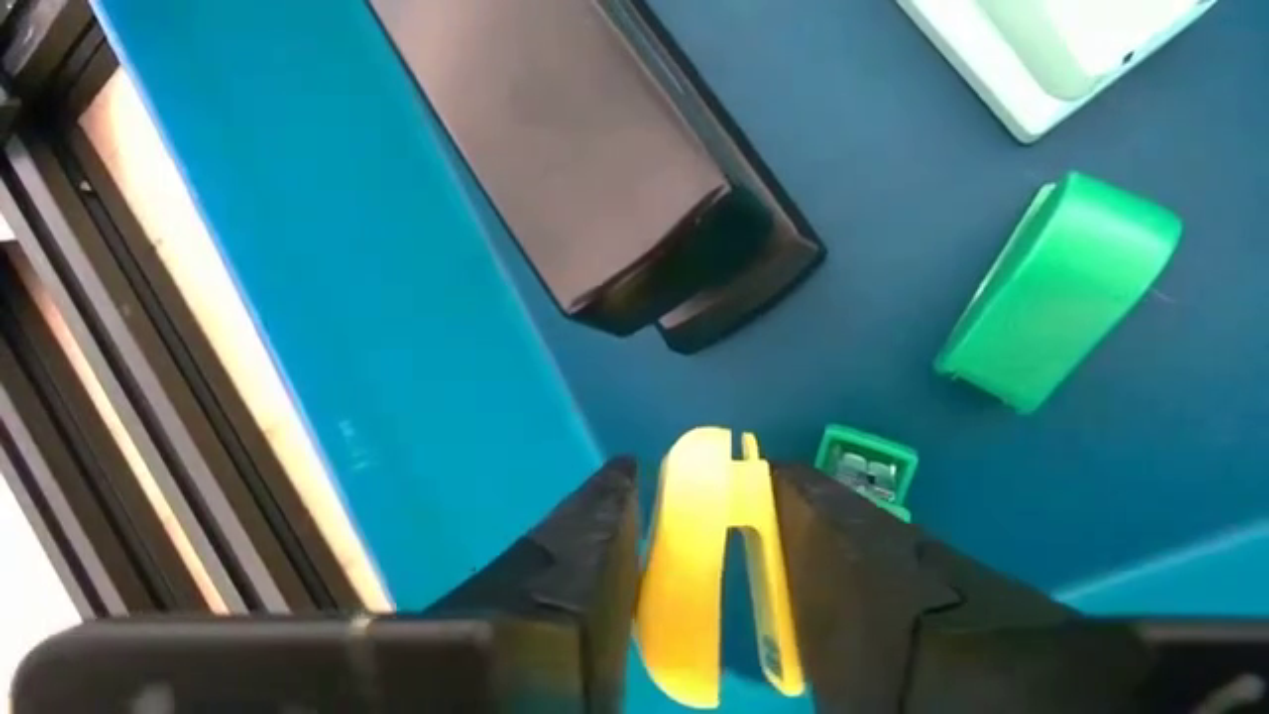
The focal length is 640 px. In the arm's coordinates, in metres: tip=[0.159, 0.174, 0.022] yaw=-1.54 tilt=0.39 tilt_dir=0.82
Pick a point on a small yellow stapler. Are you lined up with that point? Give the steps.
Small yellow stapler: pixel (698, 556)
Where the gripper would land: (698, 476)
Offset right in the picture ≈ 0.004 m
Offset up in the picture ≈ -0.006 m
Picture right, in the arm's axes = (cos(yaw), sin(yaw)) = (cos(-1.54), sin(-1.54)) = (0.031, -1.000)
Picture up, in the arm's axes = (-sin(yaw), cos(yaw)) = (1.000, 0.031)
Move = offset right × picture right + offset up × picture up = 0.004 × (0.031, -1.000) + (-0.006) × (1.000, 0.031) = (-0.006, -0.004) m
New position = tip + move = (0.159, 0.174) + (-0.006, -0.004) = (0.153, 0.170) m
Distance to move = √((-0.006)² + (-0.004)²) = 0.007 m
Lined up (within 0.02 m)? 0.007 < 0.02, so yes
